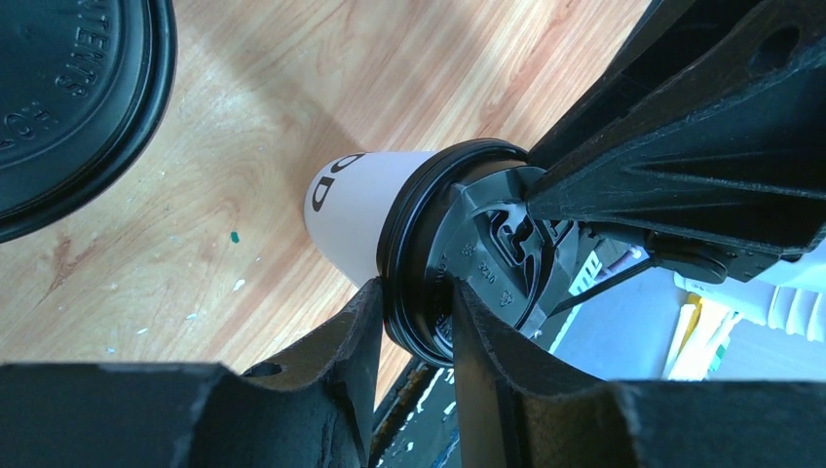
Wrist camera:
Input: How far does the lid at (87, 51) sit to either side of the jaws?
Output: left: 6 cm
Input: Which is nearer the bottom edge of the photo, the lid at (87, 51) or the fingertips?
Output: the fingertips
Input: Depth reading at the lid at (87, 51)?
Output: approximately 7 cm
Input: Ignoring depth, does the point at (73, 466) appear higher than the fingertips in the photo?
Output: no
